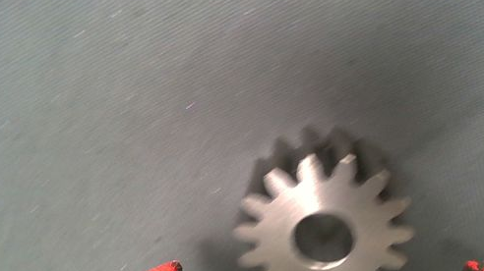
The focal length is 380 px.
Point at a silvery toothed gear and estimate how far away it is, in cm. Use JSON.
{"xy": [336, 194], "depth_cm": 8.6}
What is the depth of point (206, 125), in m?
0.10
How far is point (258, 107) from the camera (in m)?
0.10
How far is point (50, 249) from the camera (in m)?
0.12
